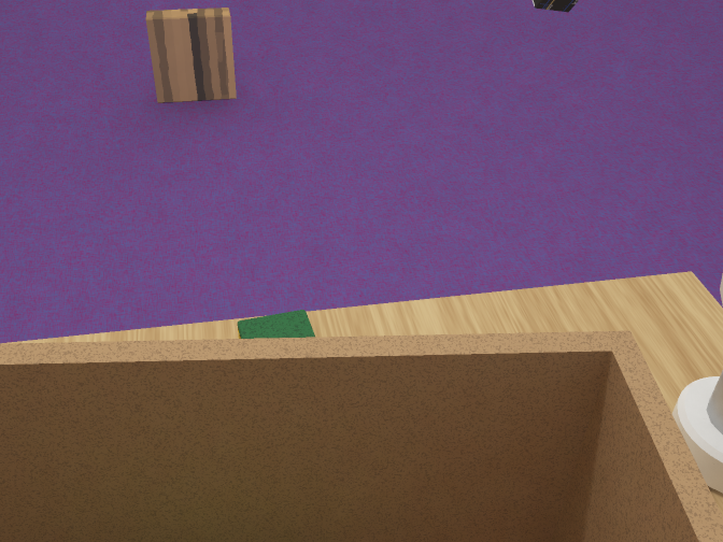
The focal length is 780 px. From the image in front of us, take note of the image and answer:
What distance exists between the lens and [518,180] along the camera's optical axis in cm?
224.6

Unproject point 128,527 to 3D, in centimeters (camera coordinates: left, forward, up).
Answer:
(11.8, 39.3, -13.0)

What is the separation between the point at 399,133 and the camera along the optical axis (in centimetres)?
244.3

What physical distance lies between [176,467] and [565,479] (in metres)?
0.192

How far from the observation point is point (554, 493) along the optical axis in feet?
1.306

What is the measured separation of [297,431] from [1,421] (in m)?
0.129

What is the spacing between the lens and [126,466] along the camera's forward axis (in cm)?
36.3

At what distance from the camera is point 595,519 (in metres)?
0.359

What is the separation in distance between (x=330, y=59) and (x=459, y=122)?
0.637 metres

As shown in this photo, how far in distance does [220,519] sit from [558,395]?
18.1 cm

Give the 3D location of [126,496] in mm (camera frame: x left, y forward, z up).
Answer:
(114, 377, -110)

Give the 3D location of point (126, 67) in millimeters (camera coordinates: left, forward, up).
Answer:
(839, 2768, 728)

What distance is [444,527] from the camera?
411 mm

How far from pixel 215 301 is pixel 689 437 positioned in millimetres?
1359

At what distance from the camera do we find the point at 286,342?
33.4 cm

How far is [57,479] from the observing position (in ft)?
1.199

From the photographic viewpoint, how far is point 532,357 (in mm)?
336
